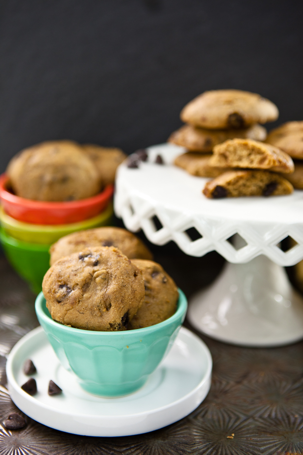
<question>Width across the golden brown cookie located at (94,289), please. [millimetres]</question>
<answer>About 67 millimetres</answer>
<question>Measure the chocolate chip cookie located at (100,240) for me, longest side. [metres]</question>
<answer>About 0.073 metres</answer>
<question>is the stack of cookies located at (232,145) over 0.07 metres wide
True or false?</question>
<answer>True</answer>
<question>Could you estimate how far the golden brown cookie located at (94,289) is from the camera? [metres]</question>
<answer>About 0.419 metres</answer>
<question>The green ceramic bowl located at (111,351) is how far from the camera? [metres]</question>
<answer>About 0.421 metres</answer>
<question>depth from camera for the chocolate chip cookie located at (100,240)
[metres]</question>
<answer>About 0.500 metres</answer>
